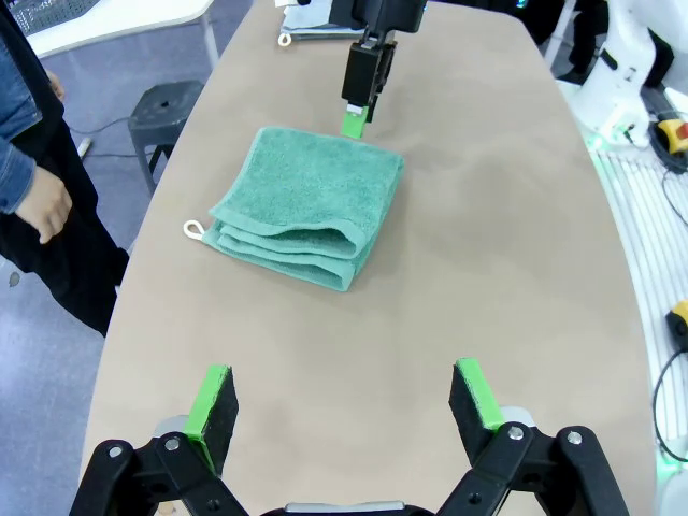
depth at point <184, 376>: 13.4 in
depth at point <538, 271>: 15.6 in
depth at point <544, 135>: 19.8 in
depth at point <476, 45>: 24.4 in
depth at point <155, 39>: 89.9 in
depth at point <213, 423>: 4.3 in
